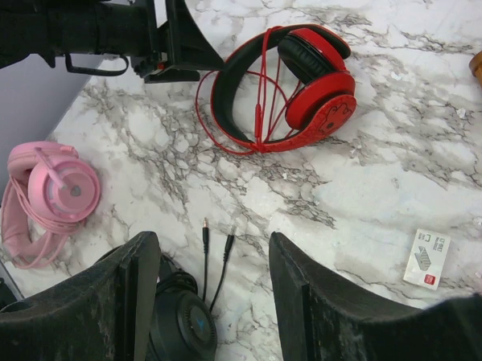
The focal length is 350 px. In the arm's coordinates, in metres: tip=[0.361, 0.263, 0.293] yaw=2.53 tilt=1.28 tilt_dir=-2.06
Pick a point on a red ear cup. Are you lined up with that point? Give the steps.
Red ear cup: at (335, 84)
Spot straight below the gripper: (323, 297)
Offset right in the image ≈ 0.051 m
Offset up in the image ≈ 0.209 m
Image right, in the arm's axes = (cos(yaw), sin(yaw)) = (cos(2.53), sin(2.53)) = (-0.819, 0.574)
Image up, in the arm's axes = (-sin(yaw), cos(yaw)) = (-0.574, -0.819)
Move = offset right * image right + offset up * image up = 0.051 * (-0.819, 0.574) + 0.209 * (-0.574, -0.819) = (-0.162, -0.142) m
Goal = tip + move = (0.361, 0.263) + (-0.162, -0.142) = (0.199, 0.121) m
Length of the move = sqrt((-0.162)^2 + (-0.142)^2) = 0.215 m
Lined up (within 0.02 m)? 0.215 >= 0.02, so no
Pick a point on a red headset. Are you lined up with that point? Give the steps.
Red headset: at (314, 51)
Spot straight below the gripper: (323, 297)
Offset right in the image ≈ 0.034 m (measured in the arm's xy plane; from this camera angle, the point appears left of the landing spot)
Offset up in the image ≈ 0.255 m
Image right, in the arm's axes = (cos(yaw), sin(yaw)) = (cos(2.53), sin(2.53)) = (-0.819, 0.574)
Image up, in the arm's axes = (-sin(yaw), cos(yaw)) = (-0.574, -0.819)
Move = offset right * image right + offset up * image up = 0.034 * (-0.819, 0.574) + 0.255 * (-0.574, -0.819) = (-0.174, -0.189) m
Goal = tip + move = (0.361, 0.263) + (-0.174, -0.189) = (0.187, 0.074) m
Length of the move = sqrt((-0.174)^2 + (-0.189)^2) = 0.257 m
Lined up (within 0.02 m)? 0.257 >= 0.02, so no
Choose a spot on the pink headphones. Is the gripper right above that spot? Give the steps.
Pink headphones: at (51, 194)
Spot straight below the gripper: (323, 297)
Offset right in the image ≈ -0.351 m
Offset up in the image ≈ 0.150 m
Image right, in the arm's axes = (cos(yaw), sin(yaw)) = (cos(2.53), sin(2.53)) = (-0.819, 0.574)
Image up, in the arm's axes = (-sin(yaw), cos(yaw)) = (-0.574, -0.819)
Move = offset right * image right + offset up * image up = -0.351 * (-0.819, 0.574) + 0.150 * (-0.574, -0.819) = (0.201, -0.324) m
Goal = tip + move = (0.361, 0.263) + (0.201, -0.324) = (0.562, -0.061) m
Length of the move = sqrt(0.201^2 + (-0.324)^2) = 0.381 m
Lined up (within 0.02 m)? 0.381 >= 0.02, so no
